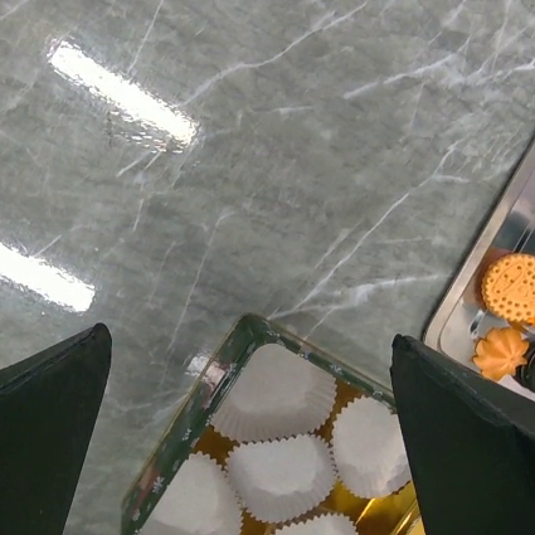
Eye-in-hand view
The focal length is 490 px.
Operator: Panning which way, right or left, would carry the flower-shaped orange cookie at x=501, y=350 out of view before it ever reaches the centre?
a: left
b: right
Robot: a
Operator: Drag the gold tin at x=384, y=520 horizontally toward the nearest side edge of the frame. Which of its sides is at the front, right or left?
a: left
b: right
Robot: b
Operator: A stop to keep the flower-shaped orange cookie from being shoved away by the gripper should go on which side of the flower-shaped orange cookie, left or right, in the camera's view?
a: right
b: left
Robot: a
